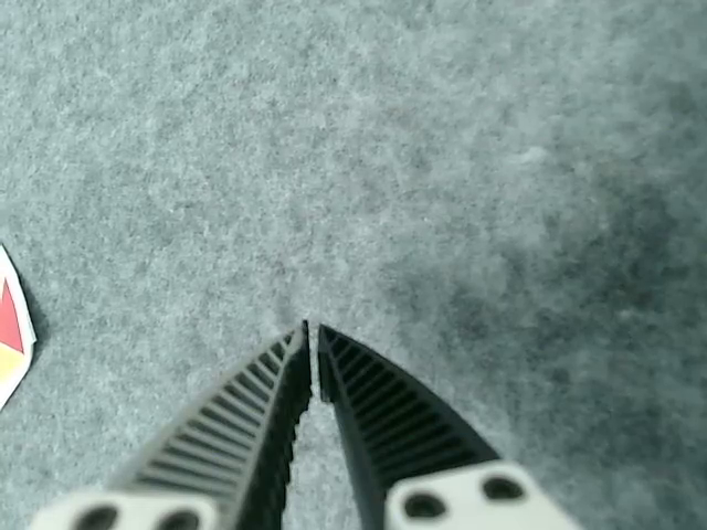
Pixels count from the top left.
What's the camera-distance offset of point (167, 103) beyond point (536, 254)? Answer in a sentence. It's 6.8 centimetres deeper.
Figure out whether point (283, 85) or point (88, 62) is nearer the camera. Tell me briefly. Point (283, 85), it seems.
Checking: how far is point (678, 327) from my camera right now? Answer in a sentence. I'd estimate 11.1 centimetres.
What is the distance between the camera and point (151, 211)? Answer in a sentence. I'd say 19.1 centimetres.
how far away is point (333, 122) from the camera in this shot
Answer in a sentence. It's roughly 14.9 centimetres from the lens.
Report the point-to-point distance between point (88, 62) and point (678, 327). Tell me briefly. Estimated: 24.1 centimetres.
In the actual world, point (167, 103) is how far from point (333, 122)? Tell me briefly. About 7.8 centimetres apart.
